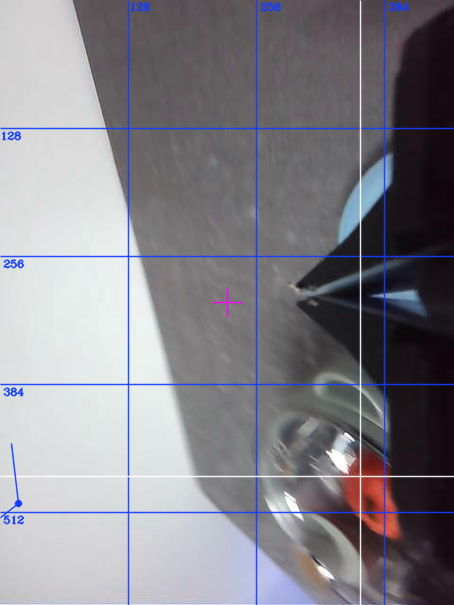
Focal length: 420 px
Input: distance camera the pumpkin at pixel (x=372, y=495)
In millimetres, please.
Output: 398
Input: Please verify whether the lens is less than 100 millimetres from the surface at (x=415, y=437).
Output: yes
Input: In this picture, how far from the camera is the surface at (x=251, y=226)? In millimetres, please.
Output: 539
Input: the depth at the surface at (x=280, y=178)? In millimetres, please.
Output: 471
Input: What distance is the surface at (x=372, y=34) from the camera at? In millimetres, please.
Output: 340
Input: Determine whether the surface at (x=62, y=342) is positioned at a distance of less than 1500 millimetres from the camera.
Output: yes
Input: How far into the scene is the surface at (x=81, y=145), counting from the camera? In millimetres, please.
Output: 706
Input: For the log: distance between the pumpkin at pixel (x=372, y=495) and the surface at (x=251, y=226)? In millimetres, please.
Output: 325
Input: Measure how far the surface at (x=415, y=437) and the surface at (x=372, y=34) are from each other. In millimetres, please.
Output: 376
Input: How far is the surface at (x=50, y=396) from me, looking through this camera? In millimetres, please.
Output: 783
